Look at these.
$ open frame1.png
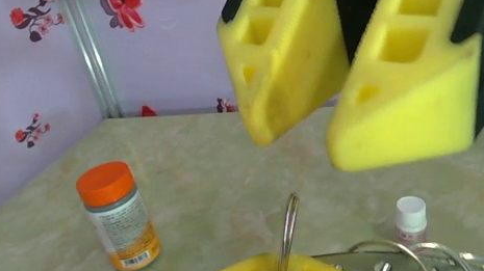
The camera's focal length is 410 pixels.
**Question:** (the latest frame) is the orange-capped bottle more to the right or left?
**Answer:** Left.

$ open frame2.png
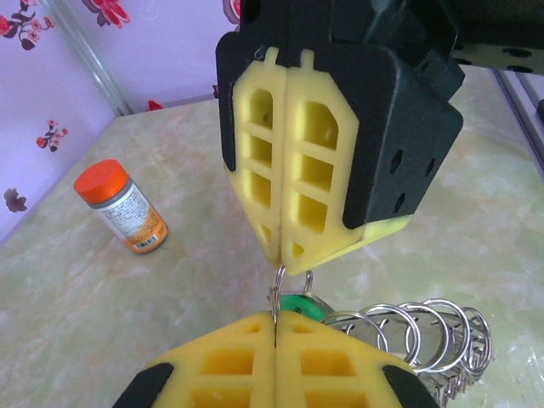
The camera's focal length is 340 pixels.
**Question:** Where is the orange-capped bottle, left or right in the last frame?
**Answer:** Left.

